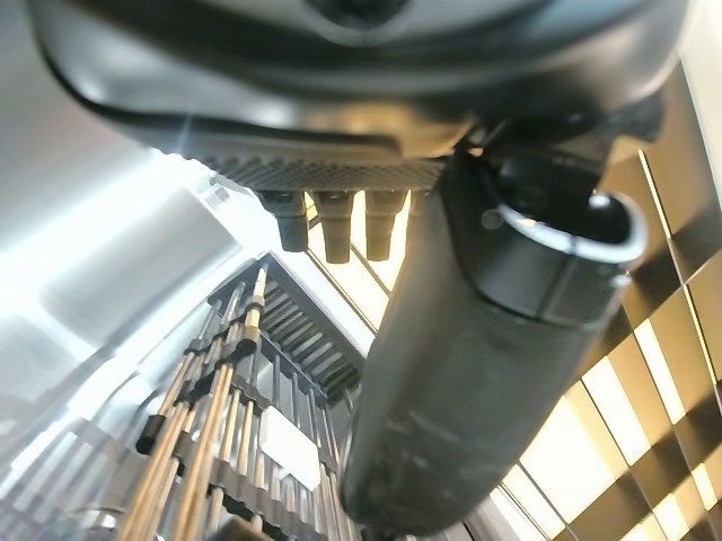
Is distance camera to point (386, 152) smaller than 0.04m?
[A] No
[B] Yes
[A]
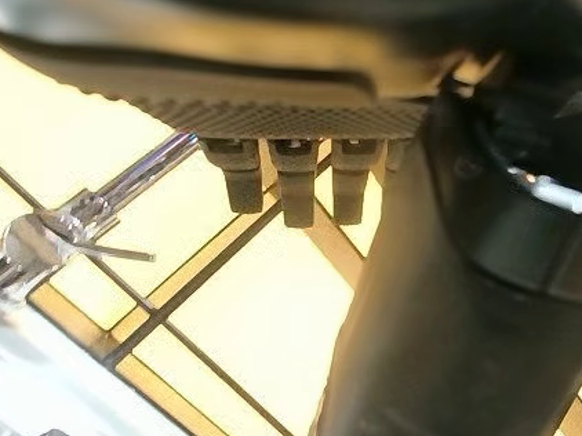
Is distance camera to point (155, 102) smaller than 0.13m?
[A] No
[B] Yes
[B]
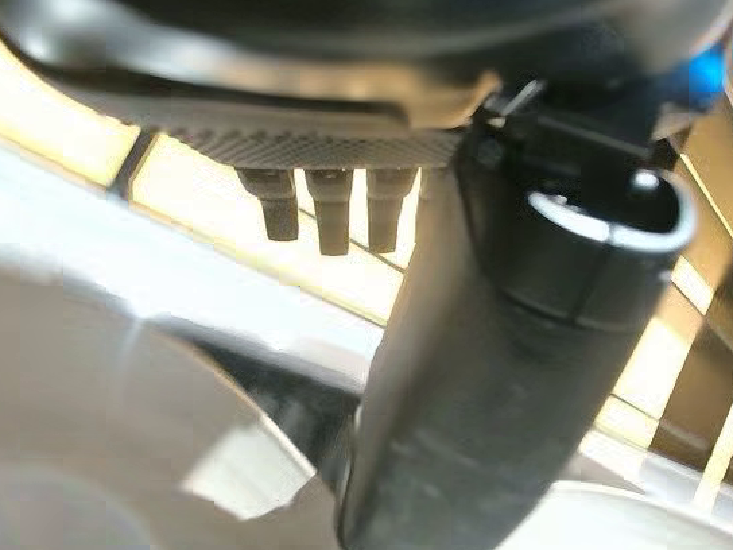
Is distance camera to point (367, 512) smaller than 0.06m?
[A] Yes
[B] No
[B]
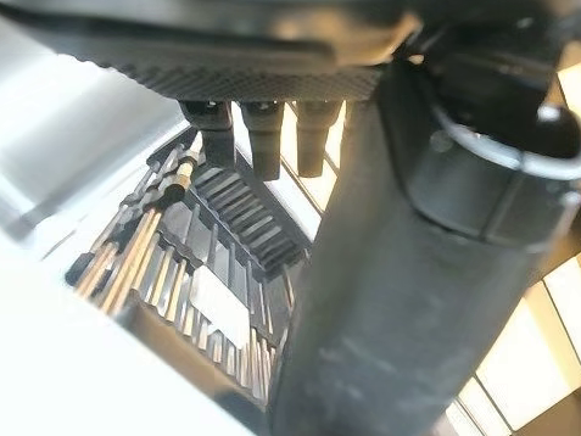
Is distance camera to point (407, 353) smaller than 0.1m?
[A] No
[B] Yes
[B]
